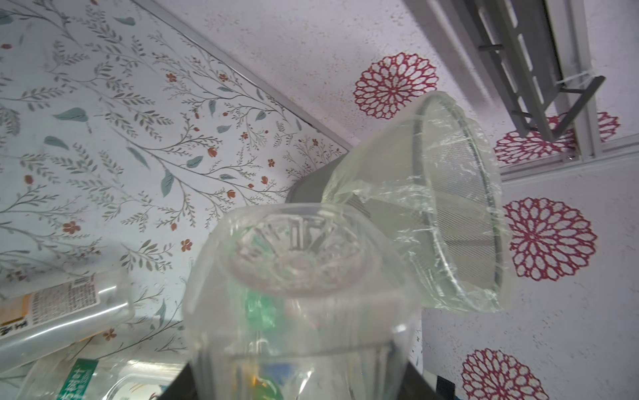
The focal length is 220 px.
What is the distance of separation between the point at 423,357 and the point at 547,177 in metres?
0.59

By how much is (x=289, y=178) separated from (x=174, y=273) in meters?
0.26

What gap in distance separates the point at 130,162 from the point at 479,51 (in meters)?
0.49

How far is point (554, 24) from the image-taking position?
12.30 inches

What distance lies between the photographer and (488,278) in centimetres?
31.7

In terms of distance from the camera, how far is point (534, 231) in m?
0.59

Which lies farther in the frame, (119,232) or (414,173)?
(119,232)

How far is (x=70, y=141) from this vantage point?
11.00 inches

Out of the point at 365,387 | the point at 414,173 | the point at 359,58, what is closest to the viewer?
the point at 365,387

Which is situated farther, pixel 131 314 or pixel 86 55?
pixel 86 55

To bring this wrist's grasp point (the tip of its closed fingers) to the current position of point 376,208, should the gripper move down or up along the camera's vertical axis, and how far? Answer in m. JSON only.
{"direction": "up", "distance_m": 0.042}

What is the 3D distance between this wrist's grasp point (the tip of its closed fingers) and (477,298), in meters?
0.24

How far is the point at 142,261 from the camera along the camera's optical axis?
0.30m

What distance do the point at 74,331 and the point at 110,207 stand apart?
13.7 centimetres

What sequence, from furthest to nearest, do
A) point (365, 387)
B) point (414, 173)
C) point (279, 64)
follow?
1. point (279, 64)
2. point (414, 173)
3. point (365, 387)

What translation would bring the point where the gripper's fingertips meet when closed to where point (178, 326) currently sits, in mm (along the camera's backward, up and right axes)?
(-218, -115, -169)

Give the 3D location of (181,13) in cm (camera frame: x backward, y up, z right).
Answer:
(-40.7, 31.7, -21.7)

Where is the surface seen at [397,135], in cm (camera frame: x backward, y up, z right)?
(-25.1, 6.6, 10.9)

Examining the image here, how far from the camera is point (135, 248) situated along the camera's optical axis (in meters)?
0.30

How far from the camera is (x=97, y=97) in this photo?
0.997ft

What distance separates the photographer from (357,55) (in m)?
0.44

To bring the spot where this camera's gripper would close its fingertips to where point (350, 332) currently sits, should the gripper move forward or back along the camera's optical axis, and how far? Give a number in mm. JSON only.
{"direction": "back", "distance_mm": 23}

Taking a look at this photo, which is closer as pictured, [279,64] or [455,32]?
[455,32]

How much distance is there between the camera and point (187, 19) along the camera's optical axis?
41.6cm

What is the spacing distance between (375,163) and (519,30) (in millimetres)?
284

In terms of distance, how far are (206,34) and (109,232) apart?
37.7cm

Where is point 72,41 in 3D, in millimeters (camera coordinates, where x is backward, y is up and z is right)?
(-299, 198, -306)
